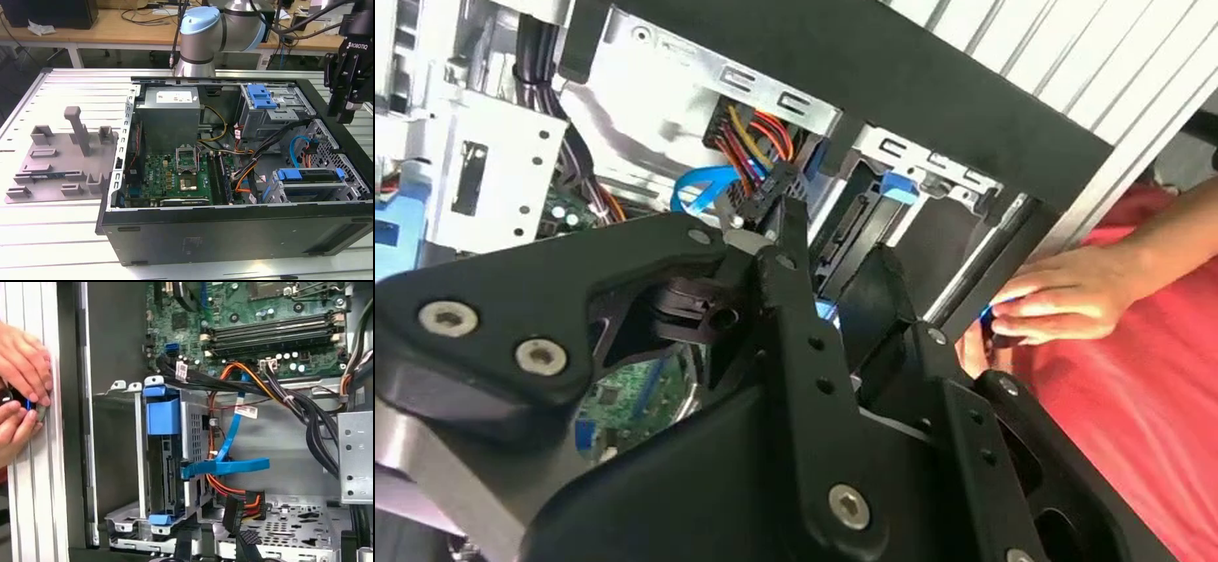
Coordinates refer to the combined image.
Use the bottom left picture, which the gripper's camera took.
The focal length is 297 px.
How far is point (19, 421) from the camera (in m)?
0.443
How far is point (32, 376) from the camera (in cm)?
45.4
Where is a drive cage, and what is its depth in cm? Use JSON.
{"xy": [139, 464], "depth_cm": 25.3}
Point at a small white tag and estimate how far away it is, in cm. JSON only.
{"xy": [180, 367], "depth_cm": 30.9}
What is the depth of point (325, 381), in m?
0.340
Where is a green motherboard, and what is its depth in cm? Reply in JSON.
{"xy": [272, 293], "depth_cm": 34.8}
